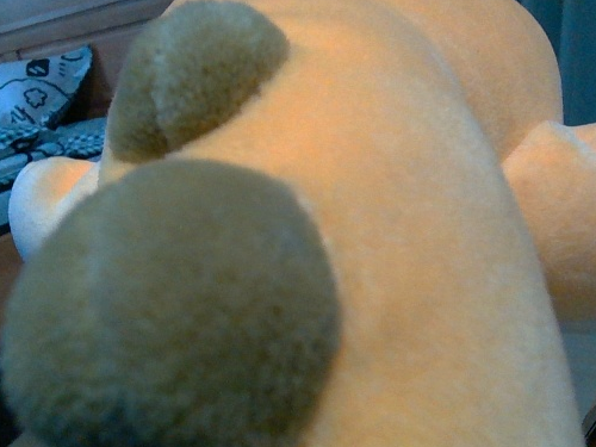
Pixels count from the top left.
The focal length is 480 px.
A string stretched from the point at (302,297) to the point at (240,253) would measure 1.1 cm.
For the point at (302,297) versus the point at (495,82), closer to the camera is the point at (302,297).
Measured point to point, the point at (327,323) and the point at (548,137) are 7.8 cm apart.
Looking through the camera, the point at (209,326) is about 6.0 cm away.
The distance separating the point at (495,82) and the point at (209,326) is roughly 9.2 cm.
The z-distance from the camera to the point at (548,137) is 11.2 cm.
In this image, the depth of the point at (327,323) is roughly 6.6 cm.
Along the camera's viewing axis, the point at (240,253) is 6.3 cm out.
